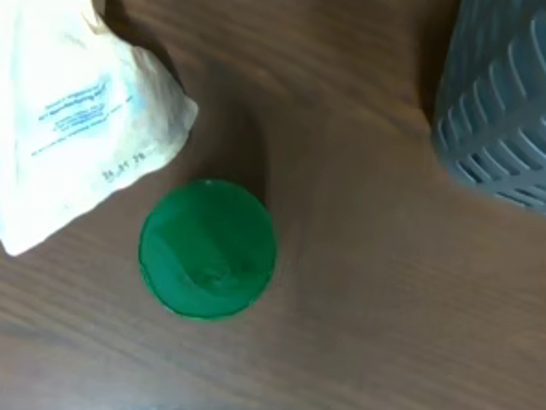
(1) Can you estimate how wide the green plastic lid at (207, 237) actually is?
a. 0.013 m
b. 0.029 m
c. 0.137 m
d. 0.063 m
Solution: d.
